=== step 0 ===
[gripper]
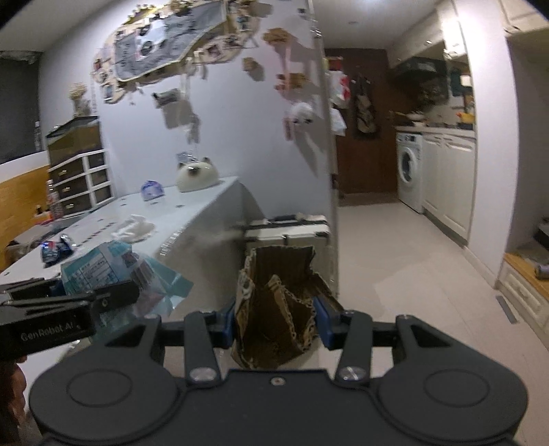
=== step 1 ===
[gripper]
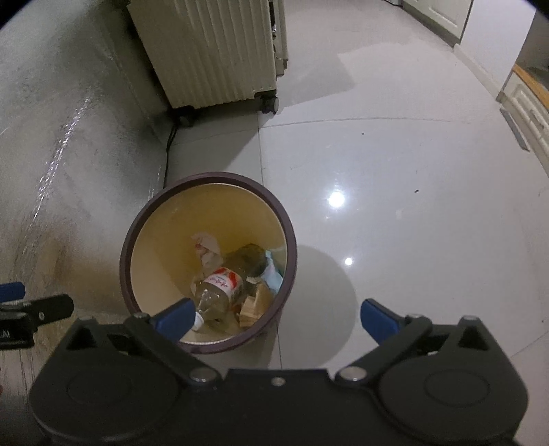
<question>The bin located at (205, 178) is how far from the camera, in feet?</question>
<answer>about 1.2 ft</answer>
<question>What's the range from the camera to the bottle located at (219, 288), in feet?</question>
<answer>about 1.4 ft</answer>
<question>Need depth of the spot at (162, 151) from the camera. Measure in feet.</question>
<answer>about 2.1 ft</answer>
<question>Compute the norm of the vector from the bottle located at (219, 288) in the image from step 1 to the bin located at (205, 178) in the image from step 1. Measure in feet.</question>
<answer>about 0.6 ft</answer>
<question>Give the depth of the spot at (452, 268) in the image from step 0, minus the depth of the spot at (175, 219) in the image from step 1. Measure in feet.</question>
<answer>3.5 ft</answer>
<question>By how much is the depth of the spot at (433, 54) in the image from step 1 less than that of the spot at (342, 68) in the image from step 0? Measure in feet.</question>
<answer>5.5 ft</answer>
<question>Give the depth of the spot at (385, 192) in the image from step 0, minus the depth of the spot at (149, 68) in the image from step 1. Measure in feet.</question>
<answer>8.6 ft</answer>
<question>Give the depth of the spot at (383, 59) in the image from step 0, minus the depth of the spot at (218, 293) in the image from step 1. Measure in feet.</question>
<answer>6.8 ft</answer>
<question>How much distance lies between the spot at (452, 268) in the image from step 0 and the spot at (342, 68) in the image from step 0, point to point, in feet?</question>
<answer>about 8.5 ft</answer>
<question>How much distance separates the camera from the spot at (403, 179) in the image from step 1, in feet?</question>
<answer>about 2.1 ft</answer>
